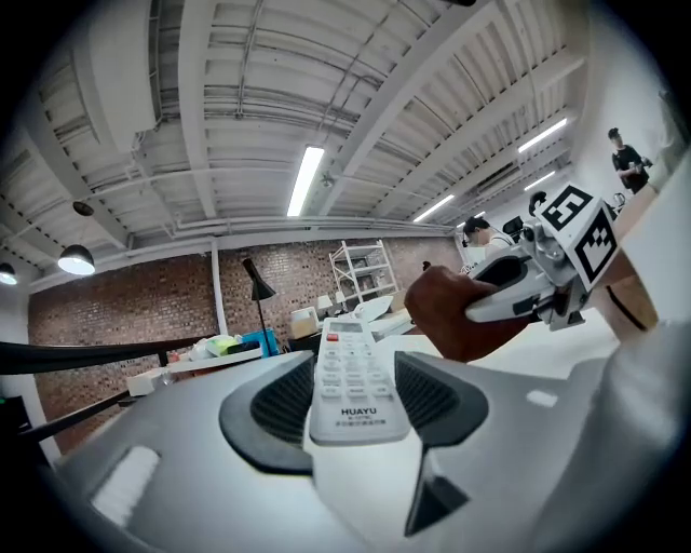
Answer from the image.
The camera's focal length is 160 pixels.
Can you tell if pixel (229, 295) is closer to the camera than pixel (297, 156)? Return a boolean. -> False
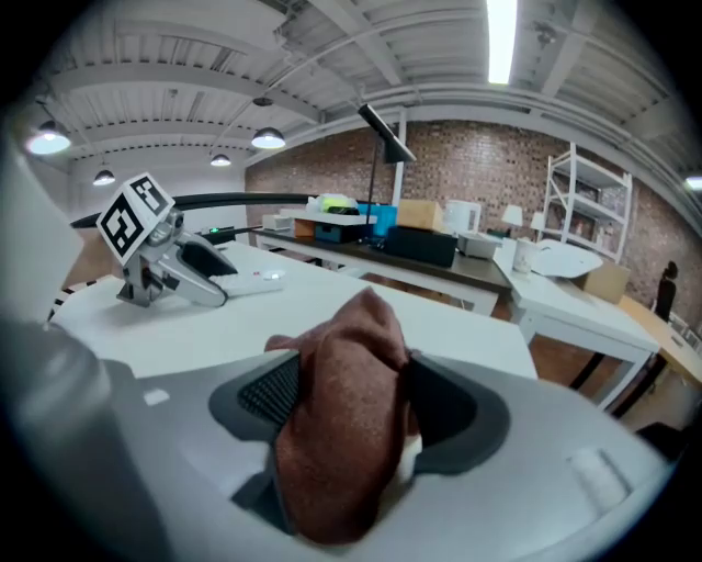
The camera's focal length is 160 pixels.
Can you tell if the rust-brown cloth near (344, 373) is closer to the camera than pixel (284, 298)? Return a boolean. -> True
